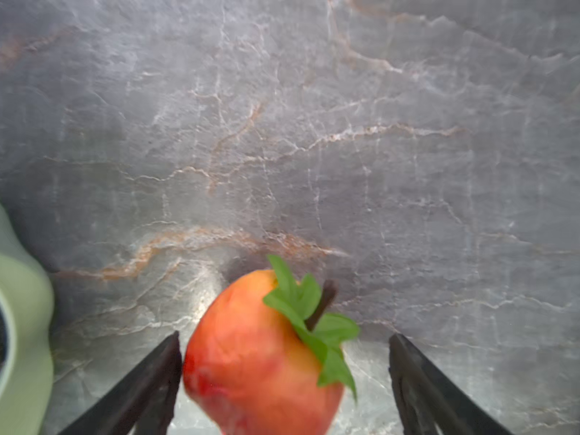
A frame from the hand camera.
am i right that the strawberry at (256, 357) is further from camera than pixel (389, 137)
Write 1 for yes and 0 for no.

0

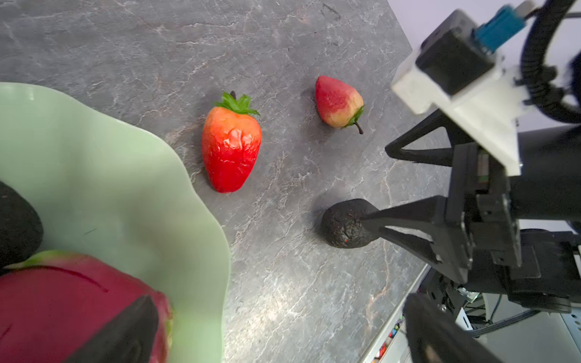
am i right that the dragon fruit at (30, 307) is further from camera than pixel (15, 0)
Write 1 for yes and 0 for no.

0

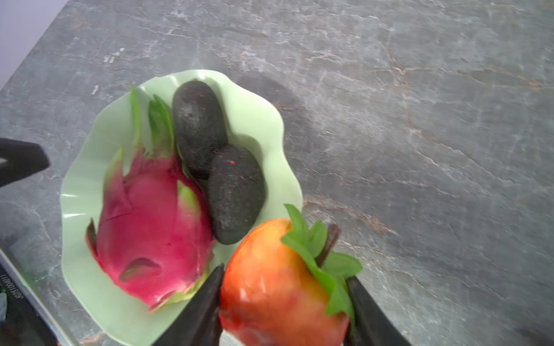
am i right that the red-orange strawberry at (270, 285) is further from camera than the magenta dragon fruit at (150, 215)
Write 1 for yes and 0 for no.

0

